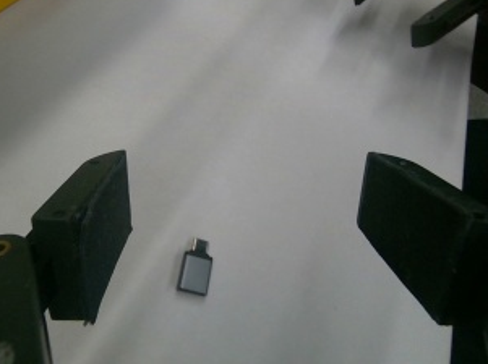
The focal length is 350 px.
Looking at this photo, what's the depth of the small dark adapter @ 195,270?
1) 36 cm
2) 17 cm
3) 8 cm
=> 2) 17 cm
